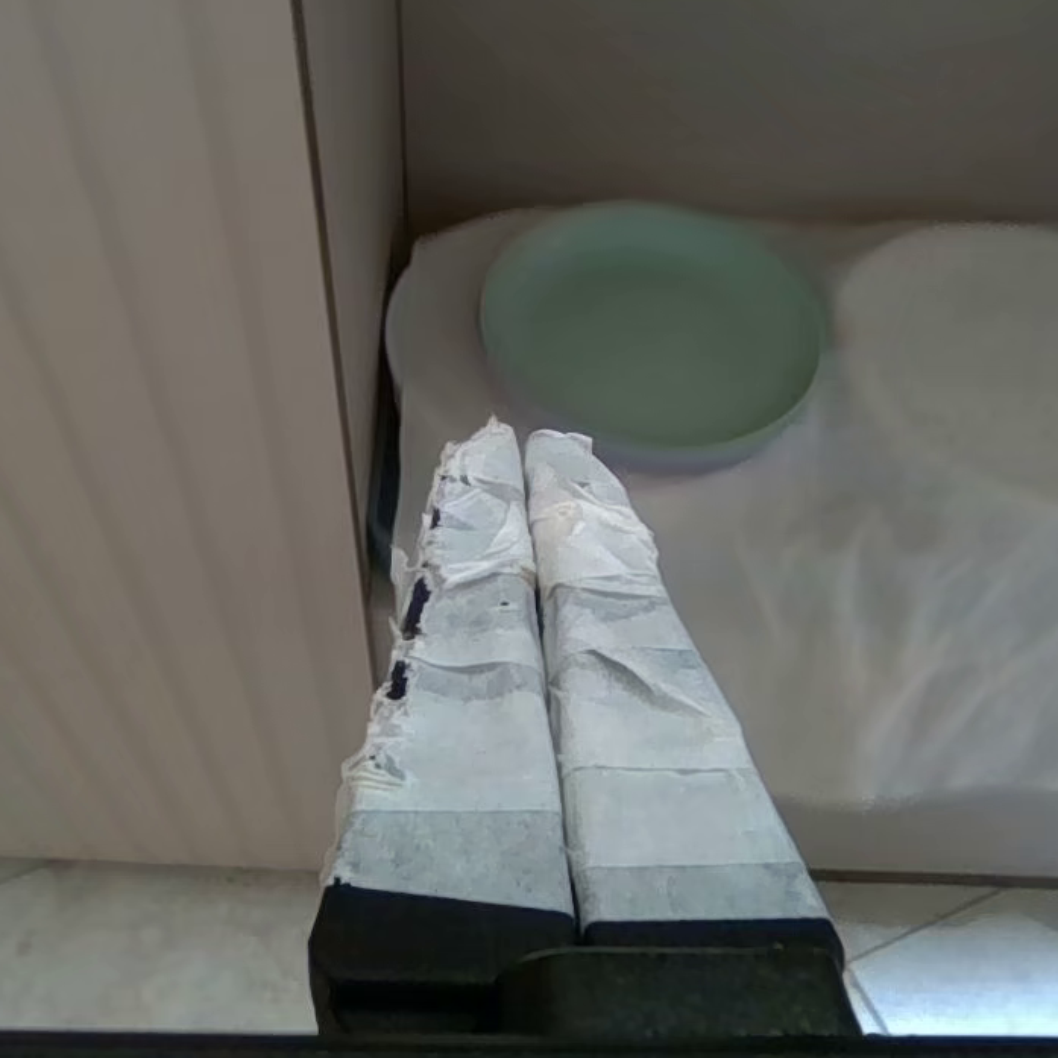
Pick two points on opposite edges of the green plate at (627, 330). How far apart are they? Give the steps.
True span ≈ 19.6 cm
Edge pixels: (483, 294), (815, 377)
Apparent span = sqrt((815 - 483)^2 + (377 - 294)^2) = 342 px
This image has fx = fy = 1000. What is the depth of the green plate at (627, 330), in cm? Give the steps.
Depth = focal length * true span / apparent span = 1000 * 19.6 / 342 = 57.3 cm
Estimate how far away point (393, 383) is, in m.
0.563
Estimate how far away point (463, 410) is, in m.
0.547
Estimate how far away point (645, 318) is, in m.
0.605
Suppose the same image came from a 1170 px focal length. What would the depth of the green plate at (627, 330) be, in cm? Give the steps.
Depth = focal length * true span / apparent span = 1170 * 19.6 / 342 = 67.1 cm
